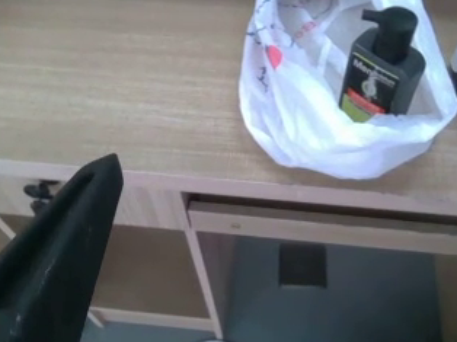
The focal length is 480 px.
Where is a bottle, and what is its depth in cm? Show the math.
Position in the image: (384, 69)
Edges: (349, 56), (421, 74)
Apparent size = sqrt((421 - 349)^2 + (74 - 56)^2) = 74 px
Actual size ≈ 6.5 cm
Distance = focal length * actual size / apparent size = 480 * 6.5 / 74 = 42.2 cm
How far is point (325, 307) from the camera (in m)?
1.113
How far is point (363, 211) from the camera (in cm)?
56.1
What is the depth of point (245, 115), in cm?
46.1
